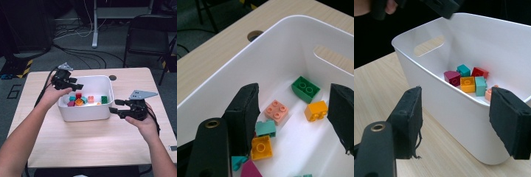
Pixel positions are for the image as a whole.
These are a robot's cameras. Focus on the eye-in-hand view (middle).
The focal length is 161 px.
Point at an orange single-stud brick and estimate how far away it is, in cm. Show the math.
Location: (261, 146)
Edge pixels: (258, 137), (262, 158)
Size in the image = sqrt((262 - 258)^2 + (158 - 137)^2) = 21 px
True size: about 3.2 cm
Distance = focal length * true size / size in the image = 161 * 3.2 / 21 = 24.5 cm
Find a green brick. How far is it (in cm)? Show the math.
Location: (305, 87)
Edge pixels: (293, 82), (314, 96)
Size in the image = sqrt((314 - 293)^2 + (96 - 82)^2) = 25 px
True size: about 4.9 cm
Distance = focal length * true size / size in the image = 161 * 4.9 / 25 = 31.6 cm
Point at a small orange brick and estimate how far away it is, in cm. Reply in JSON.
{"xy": [316, 110], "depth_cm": 27.2}
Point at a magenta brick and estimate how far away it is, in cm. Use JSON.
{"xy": [250, 169], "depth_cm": 22.0}
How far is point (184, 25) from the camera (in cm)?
135.4
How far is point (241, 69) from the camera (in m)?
0.203
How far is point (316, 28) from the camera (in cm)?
23.0
